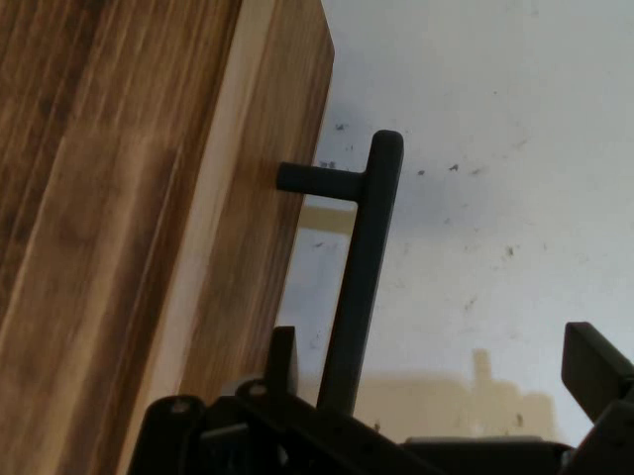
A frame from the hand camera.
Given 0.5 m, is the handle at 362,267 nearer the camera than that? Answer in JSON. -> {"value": true}
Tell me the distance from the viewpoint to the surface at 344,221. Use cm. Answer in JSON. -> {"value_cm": 34.6}
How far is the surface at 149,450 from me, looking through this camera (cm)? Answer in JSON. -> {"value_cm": 10.8}
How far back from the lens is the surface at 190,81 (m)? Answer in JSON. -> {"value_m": 0.227}
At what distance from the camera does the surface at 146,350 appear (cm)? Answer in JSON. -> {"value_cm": 21.2}
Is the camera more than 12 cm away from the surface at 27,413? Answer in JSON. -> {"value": true}
